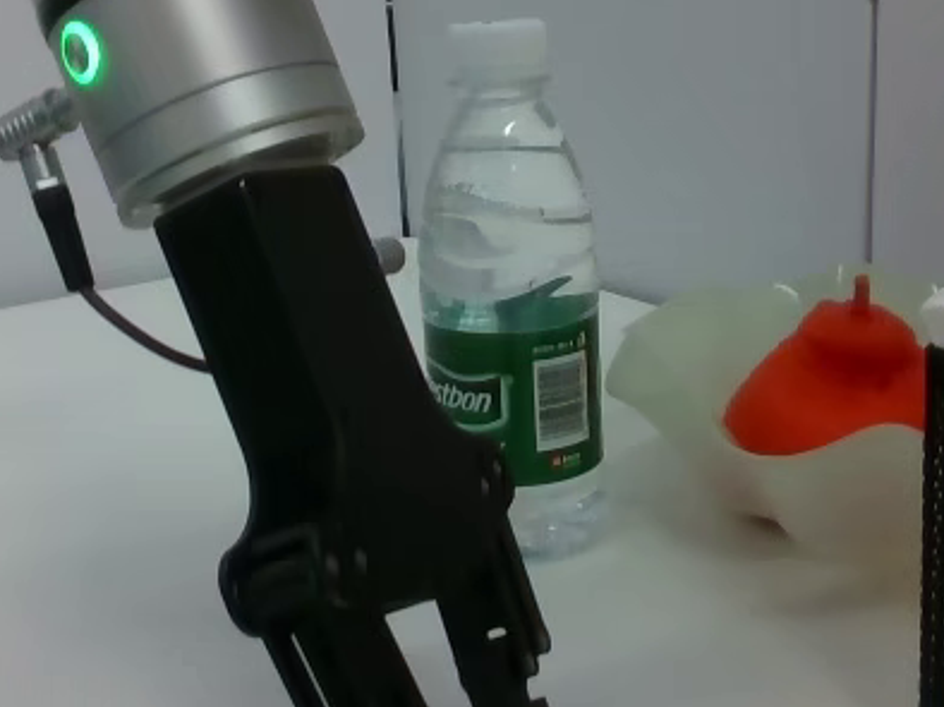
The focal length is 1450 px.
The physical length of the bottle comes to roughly 0.175 m.
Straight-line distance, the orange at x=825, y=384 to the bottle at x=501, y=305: 0.116 m.
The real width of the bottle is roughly 0.059 m.
